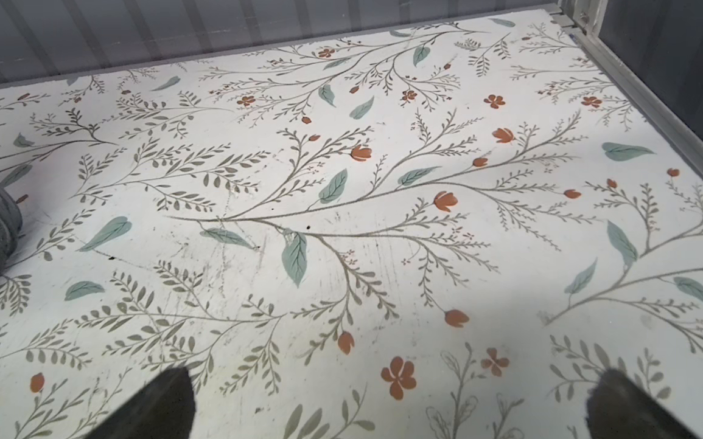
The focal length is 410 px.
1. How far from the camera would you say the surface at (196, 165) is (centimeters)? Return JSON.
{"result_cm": 31.7}
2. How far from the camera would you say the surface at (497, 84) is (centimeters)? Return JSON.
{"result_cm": 32.4}
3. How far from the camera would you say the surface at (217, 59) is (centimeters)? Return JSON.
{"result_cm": 40.9}
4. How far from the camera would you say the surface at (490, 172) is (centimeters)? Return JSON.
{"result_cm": 26.9}
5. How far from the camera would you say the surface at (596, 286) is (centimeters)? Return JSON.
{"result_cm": 21.1}
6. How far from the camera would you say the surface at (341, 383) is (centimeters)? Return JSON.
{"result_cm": 20.6}
